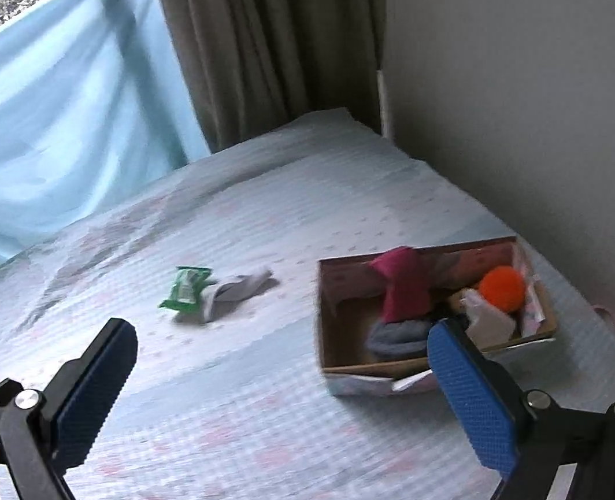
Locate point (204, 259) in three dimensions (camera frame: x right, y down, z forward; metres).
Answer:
(-0.199, 0.019, 0.670)

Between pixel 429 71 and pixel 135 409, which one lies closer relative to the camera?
pixel 135 409

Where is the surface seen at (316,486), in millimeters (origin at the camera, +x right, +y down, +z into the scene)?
(18, 299, 377)

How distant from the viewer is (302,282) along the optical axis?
598 mm

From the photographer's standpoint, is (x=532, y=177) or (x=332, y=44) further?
(x=332, y=44)

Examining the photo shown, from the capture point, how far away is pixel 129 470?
0.405 meters

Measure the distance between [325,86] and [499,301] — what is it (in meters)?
0.795

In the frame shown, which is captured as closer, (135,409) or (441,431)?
(441,431)

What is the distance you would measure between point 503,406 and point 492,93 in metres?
0.748

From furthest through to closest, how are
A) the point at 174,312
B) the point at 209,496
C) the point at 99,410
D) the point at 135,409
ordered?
the point at 174,312 > the point at 135,409 > the point at 209,496 > the point at 99,410

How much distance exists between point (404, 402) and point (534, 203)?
51.6cm

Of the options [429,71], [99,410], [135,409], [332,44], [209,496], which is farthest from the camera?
[332,44]

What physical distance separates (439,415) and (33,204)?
1204 millimetres

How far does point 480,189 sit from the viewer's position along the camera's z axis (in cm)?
80.0

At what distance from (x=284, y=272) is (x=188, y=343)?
0.205m

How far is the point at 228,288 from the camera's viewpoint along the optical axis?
584 millimetres

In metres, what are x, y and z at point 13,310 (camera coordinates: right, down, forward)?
(-0.715, 0.167, 0.646)

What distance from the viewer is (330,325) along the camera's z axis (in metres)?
0.487

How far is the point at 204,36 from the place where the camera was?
68.4 centimetres

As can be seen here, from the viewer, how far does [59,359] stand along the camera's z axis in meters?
0.547

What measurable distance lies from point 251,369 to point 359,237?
0.300 m

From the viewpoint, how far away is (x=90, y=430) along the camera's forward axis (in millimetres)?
75

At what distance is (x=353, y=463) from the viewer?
391 mm
